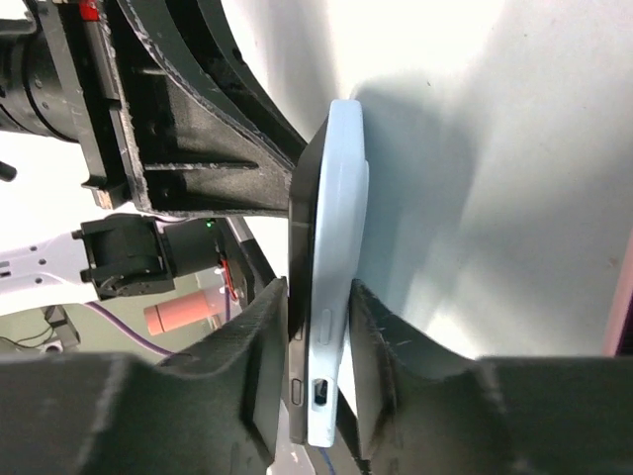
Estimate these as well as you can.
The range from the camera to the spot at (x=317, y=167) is 129 millimetres.
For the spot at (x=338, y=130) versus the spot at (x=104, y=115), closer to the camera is the spot at (x=338, y=130).
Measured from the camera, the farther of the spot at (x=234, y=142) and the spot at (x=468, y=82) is the spot at (x=234, y=142).
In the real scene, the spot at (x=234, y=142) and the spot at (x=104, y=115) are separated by 57 millimetres, point to point.
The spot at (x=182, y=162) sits 168 millimetres from the camera.
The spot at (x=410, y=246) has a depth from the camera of 151 millimetres.
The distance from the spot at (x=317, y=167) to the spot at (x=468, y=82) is 51 millimetres.
